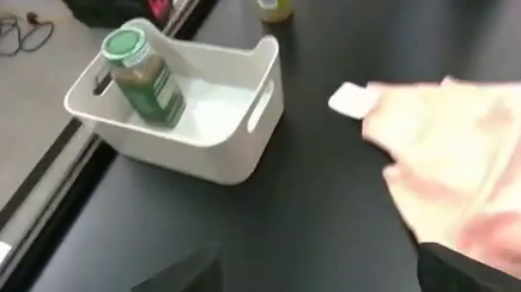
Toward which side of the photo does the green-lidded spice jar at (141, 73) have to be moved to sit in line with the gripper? right
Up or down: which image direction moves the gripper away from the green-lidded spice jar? down
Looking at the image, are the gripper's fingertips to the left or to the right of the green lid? right
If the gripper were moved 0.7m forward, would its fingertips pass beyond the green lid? yes
